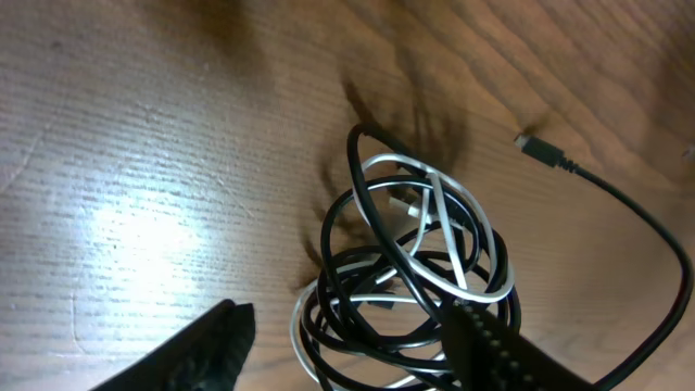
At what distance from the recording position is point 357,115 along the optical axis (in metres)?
0.167

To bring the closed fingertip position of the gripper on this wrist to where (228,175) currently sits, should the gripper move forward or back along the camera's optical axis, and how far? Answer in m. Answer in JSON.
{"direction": "forward", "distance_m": 0.061}

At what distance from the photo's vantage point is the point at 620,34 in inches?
8.19

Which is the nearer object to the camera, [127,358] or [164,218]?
[164,218]

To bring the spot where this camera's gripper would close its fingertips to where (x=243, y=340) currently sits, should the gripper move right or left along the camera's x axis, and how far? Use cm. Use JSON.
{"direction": "left", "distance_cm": 2.9}

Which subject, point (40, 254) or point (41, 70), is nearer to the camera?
point (41, 70)

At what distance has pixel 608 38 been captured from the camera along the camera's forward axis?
20.6cm

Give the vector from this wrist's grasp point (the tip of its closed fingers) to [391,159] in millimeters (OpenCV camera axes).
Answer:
(21, -52, 75)

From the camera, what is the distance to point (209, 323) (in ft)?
0.258

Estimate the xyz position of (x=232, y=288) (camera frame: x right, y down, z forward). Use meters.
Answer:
(-0.062, 0.049, 0.187)

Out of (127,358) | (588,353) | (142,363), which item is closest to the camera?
(142,363)

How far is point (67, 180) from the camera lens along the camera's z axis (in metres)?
0.132

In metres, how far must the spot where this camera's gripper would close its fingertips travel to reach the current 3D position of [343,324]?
0.075

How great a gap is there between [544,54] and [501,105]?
3.5 cm

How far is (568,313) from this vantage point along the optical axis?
14.89 inches

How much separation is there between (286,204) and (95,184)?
0.258ft

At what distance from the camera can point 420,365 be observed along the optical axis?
6.05 inches

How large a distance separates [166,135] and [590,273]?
1.285 feet

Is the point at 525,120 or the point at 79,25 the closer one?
the point at 79,25

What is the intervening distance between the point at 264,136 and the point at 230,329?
8.8cm

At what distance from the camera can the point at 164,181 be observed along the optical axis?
0.147m

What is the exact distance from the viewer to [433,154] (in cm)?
19.7

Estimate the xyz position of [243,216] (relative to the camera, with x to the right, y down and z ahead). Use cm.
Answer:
(-5.1, 1.0, 16.9)

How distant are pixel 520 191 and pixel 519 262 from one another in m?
0.075

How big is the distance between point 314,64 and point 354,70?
19 millimetres

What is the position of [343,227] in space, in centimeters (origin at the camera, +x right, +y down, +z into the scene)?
(-0.3, 1.7, 19.7)

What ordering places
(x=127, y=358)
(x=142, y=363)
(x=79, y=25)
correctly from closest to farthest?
(x=142, y=363), (x=79, y=25), (x=127, y=358)
